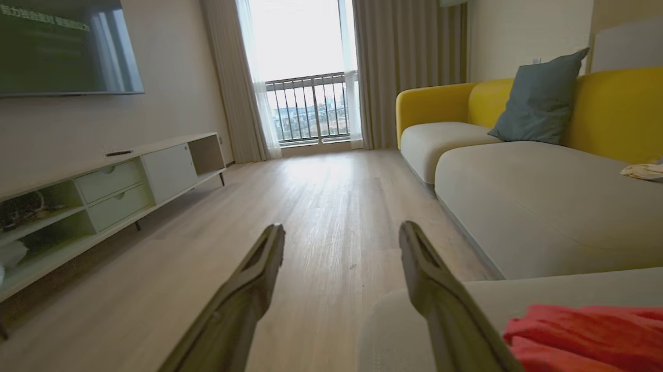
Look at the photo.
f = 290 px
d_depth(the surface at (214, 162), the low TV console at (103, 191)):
1.0 meters.
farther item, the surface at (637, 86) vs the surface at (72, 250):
The surface at (72, 250).
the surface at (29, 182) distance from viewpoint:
1.2 meters.
